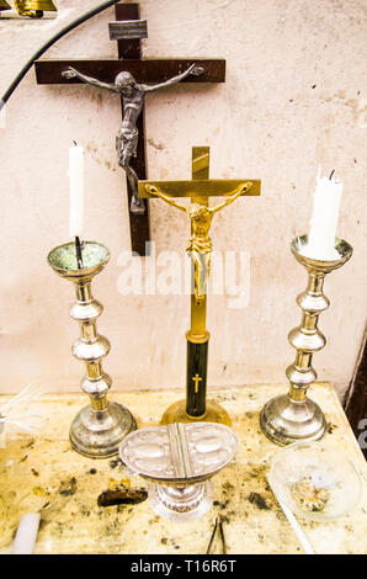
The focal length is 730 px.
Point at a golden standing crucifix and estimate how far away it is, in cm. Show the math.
Location: (200, 272)
Endpoints: (195, 418), (200, 147)
Span in pixels = √((200 − 195)² + (418 − 147)²) = 271 px
Actual span ≈ 33.1 cm
Distance = focal length × actual span / span in pixels = 730 × 33.1 / 271 = 89.2 cm
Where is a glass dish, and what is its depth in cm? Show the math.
Location: (315, 481)
Endpoints: (272, 461), (358, 500)
Span in pixels = √((358 − 272)² + (500 − 461)²) = 94 px
Actual span ≈ 12.5 cm
Distance = focal length × actual span / span in pixels = 730 × 12.5 / 94 = 97.1 cm
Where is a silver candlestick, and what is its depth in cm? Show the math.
Location: (92, 350)
Endpoints: (73, 244), (105, 456)
Span in pixels = √((105 − 73)² + (456 − 244)²) = 214 px
Actual span ≈ 29.0 cm
Distance = focal length × actual span / span in pixels = 730 × 29.0 / 214 = 98.9 cm
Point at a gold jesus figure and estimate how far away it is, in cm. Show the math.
Location: (200, 234)
Endpoints: (198, 203), (202, 302)
Span in pixels = √((202 − 198)² + (302 − 203)²) = 99 px
Actual span ≈ 12.0 cm
Distance = focal length × actual span / span in pixels = 730 × 12.0 / 99 = 88.5 cm
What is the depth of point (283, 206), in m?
1.00
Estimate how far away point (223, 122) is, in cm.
93.5
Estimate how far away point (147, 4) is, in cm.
87.0
